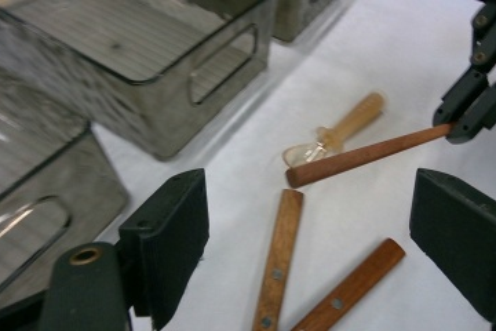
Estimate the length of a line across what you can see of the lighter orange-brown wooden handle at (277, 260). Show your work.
True size ≈ 1.3 cm
Edges: (268, 259), (289, 263)
Apparent size = √((289 − 268)² + (263 − 259)²) = 21 px
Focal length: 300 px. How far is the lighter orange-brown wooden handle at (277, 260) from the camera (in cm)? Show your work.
Distance from the camera = focal length × true size ÷ apparent size = 300 × 1.3 ÷ 21 = 18.6 cm
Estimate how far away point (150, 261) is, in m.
0.07
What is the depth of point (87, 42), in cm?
28.2
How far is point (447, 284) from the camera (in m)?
0.20
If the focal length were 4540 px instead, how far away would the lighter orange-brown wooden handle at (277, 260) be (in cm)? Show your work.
Distance from the camera = focal length × true size ÷ apparent size = 4540 × 1.3 ÷ 21 = 281.0 cm
